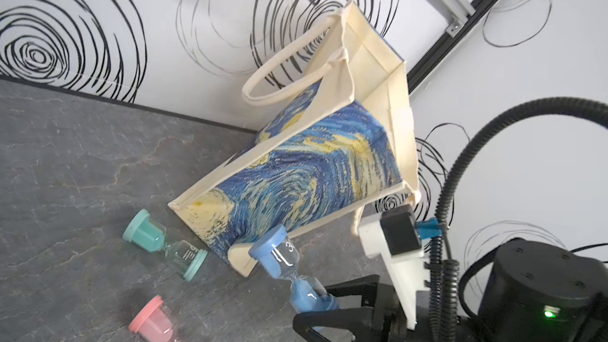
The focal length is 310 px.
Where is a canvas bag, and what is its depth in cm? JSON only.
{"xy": [330, 157], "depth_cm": 38.6}
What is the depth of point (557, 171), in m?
0.603
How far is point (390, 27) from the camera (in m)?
0.677
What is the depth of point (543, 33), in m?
0.621
